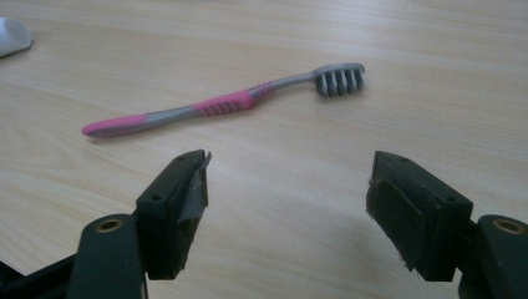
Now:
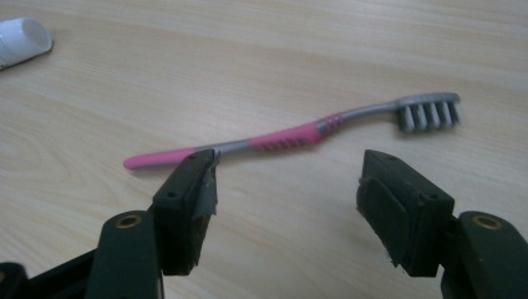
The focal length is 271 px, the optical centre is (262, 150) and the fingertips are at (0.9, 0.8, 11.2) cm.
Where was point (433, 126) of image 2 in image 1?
[344, 91]
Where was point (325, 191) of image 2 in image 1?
[257, 145]
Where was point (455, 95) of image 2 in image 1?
[360, 65]
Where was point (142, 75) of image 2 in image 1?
[109, 64]
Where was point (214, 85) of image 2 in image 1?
[171, 69]
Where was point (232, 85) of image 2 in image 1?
[185, 68]
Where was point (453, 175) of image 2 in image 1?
[366, 127]
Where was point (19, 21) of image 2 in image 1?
[2, 20]
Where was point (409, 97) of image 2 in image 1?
[323, 67]
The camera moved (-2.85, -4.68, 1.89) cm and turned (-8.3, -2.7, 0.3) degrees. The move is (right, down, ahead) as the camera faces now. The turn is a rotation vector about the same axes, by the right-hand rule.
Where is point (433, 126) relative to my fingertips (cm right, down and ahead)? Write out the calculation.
Match in image 1: (344, 91)
Lens distortion: small
With the camera's turn undone = (344, 91) rotated by (8.3, 2.7, -0.3) degrees = (362, 46)
Shift in y = 46 - 126 = -80 px
Pixels from centre = 46 - 150 = -104 px
Depth = (focal length * move down - pixels from centre * move ahead) / shift = (271 * (-4.68) - (-104) * 1.89) / (-80) = (-1268.28 - (-196.56)) / (-80) = -1071.72 / (-80) = 13.4 cm
Right of the camera = (x - centre x) * depth / focal length = (433 - 262) * 13.4 / 271 = 8.5 cm
Down from the camera = (y - centre y) * depth / focal length = (126 - 150) * 13.4 / 271 = -1.2 cm
Offset = (right, down, depth) - fingertips = (8.5, -1.2, 13.4) - (0.9, 0.8, 11.2) = (7.6, -2.0, 2.2) cm
Between the fingers? no
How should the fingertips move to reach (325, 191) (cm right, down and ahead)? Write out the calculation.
Match in image 1: (257, 145)
Lens distortion: small
With the camera's turn undone = (257, 145) rotated by (8.3, 2.7, -0.3) degrees = (270, 105)
Shift in y = 105 - 191 = -86 px
Pixels from centre = 105 - 150 = -45 px
Depth = (focal length * move down - pixels from centre * move ahead) / shift = (271 * (-4.68) - (-45) * 1.89) / (-86) = (-1268.28 - (-85.05)) / (-86) = -1183.23 / (-86) = 13.8 cm
Right of the camera = (x - centre x) * depth / focal length = (325 - 262) * 13.8 / 271 = 3.2 cm
Down from the camera = (y - centre y) * depth / focal length = (191 - 150) * 13.8 / 271 = 2.1 cm
Offset = (right, down, depth) - fingertips = (3.2, 2.1, 13.8) - (0.9, 0.8, 11.2) = (2.3, 1.3, 2.6) cm
Between the fingers? no
